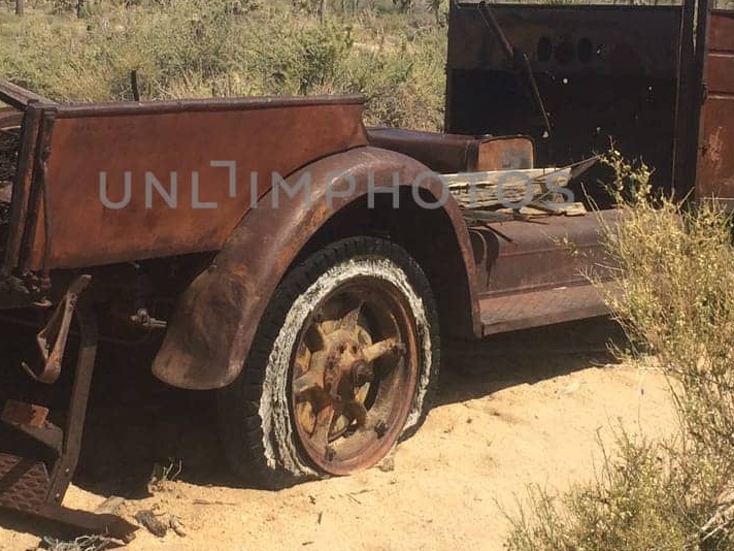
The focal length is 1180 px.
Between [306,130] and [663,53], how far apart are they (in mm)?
2686

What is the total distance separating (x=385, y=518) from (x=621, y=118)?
3.03m

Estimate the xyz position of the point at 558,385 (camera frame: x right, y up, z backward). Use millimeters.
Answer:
(903, -513, -5679)

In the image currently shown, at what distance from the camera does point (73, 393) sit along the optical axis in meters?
3.67

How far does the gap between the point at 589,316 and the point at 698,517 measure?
230 centimetres

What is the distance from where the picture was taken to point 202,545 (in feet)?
12.8

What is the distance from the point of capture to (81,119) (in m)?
3.20

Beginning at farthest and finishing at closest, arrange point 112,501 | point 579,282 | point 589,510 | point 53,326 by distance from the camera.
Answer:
point 579,282 → point 112,501 → point 53,326 → point 589,510

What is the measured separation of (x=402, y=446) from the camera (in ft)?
15.7

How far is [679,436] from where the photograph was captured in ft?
10.8

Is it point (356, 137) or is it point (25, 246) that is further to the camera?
point (356, 137)

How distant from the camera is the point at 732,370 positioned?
279 centimetres

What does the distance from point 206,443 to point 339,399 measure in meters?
0.66

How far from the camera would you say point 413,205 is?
434 centimetres

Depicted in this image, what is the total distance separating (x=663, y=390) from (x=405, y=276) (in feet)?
6.04

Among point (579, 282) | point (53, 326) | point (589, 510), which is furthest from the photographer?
point (579, 282)

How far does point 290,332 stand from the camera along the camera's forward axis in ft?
13.1

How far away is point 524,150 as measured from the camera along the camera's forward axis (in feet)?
18.8

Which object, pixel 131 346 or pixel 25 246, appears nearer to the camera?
pixel 25 246

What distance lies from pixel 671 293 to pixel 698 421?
1.23 feet

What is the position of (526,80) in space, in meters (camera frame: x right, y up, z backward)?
(0.90, 1.10, -6.62)

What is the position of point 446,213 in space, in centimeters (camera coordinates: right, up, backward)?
(30, 24, -443)

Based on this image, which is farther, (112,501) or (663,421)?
(663,421)
